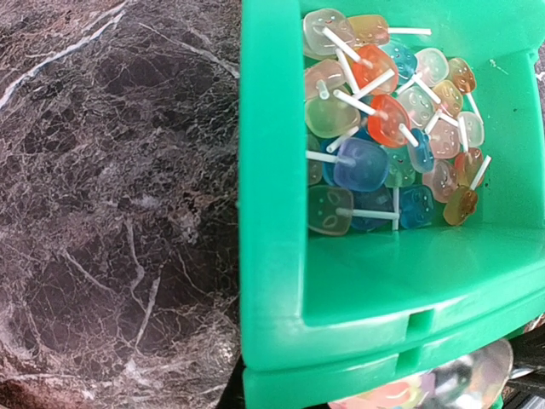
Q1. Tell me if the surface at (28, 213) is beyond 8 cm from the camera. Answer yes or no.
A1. yes

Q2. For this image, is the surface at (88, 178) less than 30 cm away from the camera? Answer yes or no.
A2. yes

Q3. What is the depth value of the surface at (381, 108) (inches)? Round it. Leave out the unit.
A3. 4

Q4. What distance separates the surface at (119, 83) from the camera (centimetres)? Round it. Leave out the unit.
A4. 14

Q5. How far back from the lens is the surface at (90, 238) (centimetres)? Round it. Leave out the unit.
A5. 14

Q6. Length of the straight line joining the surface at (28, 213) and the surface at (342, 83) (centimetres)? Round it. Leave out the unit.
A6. 18

